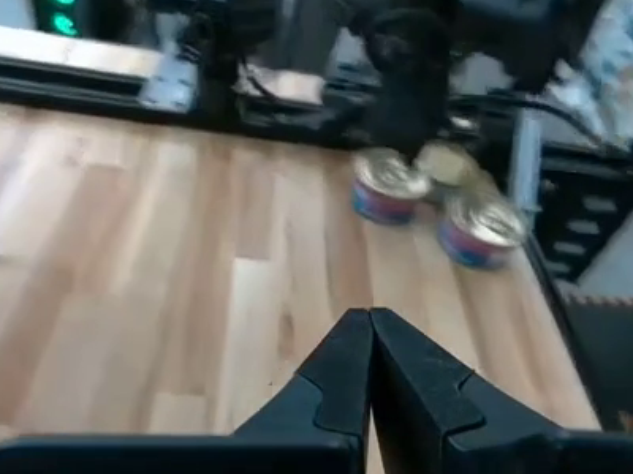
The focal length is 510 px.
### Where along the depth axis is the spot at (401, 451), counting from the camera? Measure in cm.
around 7.6 cm

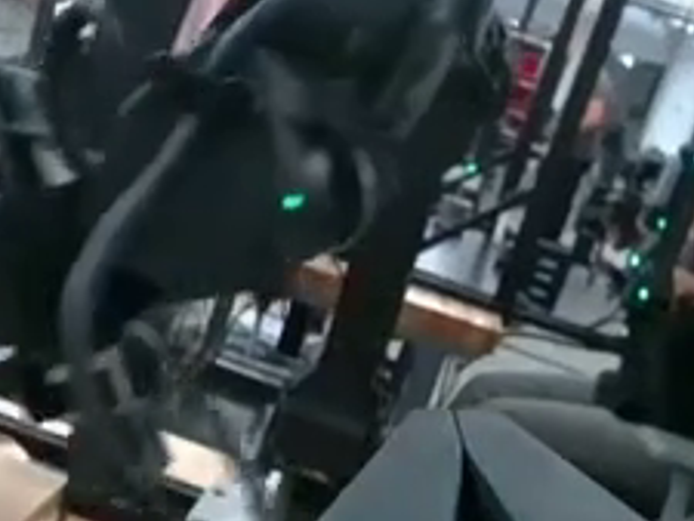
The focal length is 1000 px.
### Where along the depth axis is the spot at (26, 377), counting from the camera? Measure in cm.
around 40.5 cm

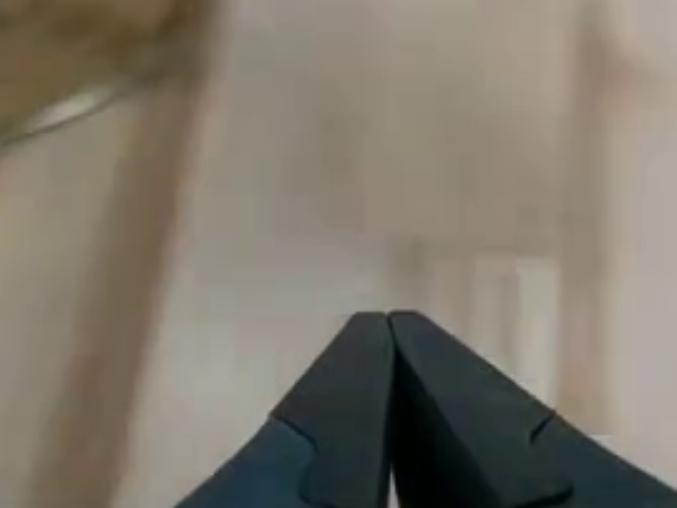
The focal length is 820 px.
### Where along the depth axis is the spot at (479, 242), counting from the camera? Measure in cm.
around 18.9 cm

